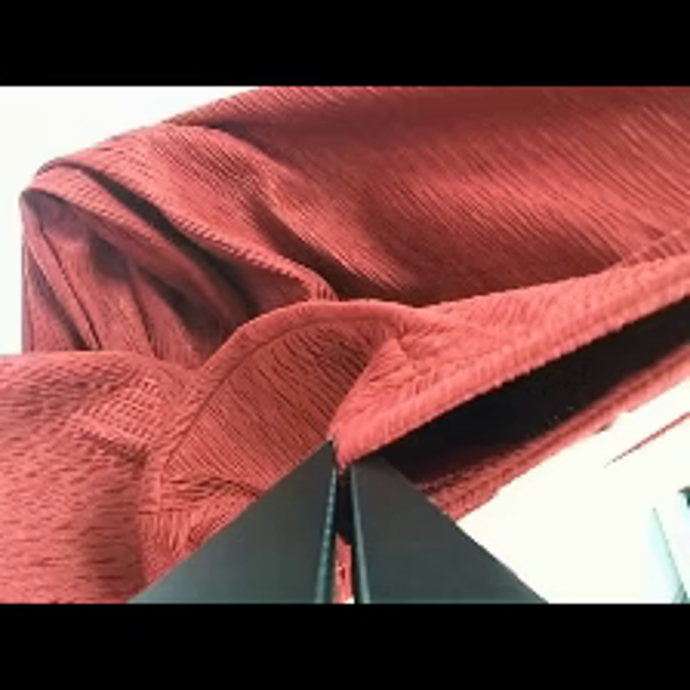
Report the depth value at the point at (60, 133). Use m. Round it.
0.31m
